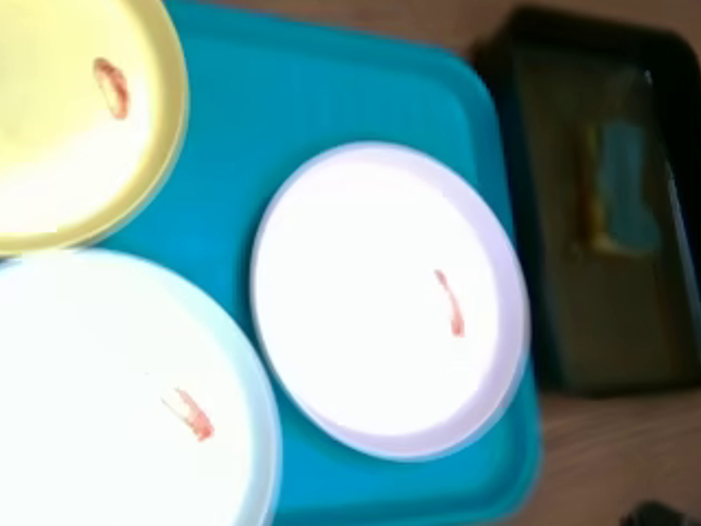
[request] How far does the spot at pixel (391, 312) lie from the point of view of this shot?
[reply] I'd say 43.7 centimeters.
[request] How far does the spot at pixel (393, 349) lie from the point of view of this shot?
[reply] I'd say 43.1 centimeters.
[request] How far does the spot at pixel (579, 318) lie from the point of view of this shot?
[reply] I'd say 51.3 centimeters.
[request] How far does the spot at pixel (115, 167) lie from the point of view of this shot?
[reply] I'd say 36.9 centimeters.
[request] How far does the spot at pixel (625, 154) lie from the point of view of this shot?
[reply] I'd say 54.1 centimeters.
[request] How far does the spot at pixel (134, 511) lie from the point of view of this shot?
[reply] I'd say 32.9 centimeters.
